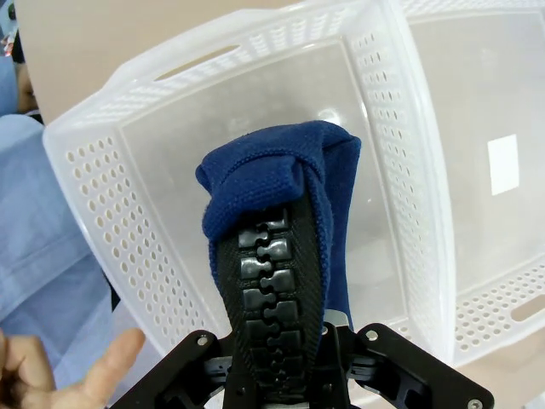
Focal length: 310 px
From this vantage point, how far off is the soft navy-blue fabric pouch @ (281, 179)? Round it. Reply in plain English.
About 7 cm from the camera.
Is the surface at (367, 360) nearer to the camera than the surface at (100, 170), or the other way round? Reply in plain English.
The surface at (367, 360) is closest.
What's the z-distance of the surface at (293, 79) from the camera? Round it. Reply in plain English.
Around 20 cm.
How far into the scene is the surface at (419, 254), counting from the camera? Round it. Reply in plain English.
Maybe 21 cm.
